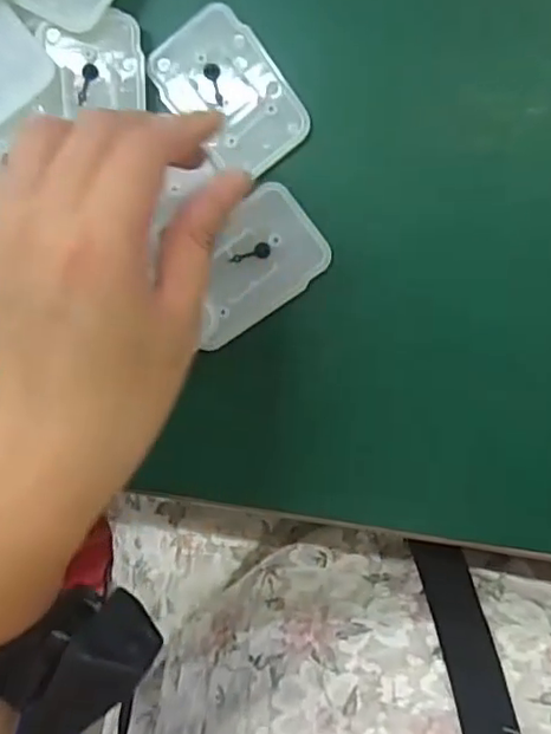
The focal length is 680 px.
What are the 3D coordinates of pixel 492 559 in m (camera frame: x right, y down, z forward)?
(0.110, 0.097, 0.351)

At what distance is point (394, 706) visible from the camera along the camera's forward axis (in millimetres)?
293

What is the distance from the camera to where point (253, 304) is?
0.284 metres

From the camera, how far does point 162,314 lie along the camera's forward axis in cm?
21.5

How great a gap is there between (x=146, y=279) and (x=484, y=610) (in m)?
0.223

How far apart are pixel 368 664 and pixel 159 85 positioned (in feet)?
0.873

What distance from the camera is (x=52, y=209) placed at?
0.659ft

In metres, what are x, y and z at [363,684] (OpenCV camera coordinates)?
(0.038, 0.137, 0.303)

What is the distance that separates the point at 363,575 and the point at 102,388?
21.5 cm

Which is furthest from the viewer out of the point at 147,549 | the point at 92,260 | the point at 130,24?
the point at 147,549

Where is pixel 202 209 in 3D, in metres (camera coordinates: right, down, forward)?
(-0.024, -0.052, 0.223)

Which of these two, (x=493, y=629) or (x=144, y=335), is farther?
(x=493, y=629)

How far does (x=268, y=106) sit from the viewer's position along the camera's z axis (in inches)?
10.91

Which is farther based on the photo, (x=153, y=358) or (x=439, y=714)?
(x=439, y=714)

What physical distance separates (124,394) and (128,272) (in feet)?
0.118

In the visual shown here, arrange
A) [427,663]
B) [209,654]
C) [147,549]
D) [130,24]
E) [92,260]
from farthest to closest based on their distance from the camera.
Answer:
[147,549]
[209,654]
[427,663]
[130,24]
[92,260]

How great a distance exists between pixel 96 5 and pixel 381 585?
29.6cm

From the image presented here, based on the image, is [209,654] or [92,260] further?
[209,654]

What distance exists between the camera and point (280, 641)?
33.5 cm

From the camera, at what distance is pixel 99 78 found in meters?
0.278

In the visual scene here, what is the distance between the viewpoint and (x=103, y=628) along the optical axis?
251 millimetres

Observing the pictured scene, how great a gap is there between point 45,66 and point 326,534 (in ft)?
0.872

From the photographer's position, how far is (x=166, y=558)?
0.430m
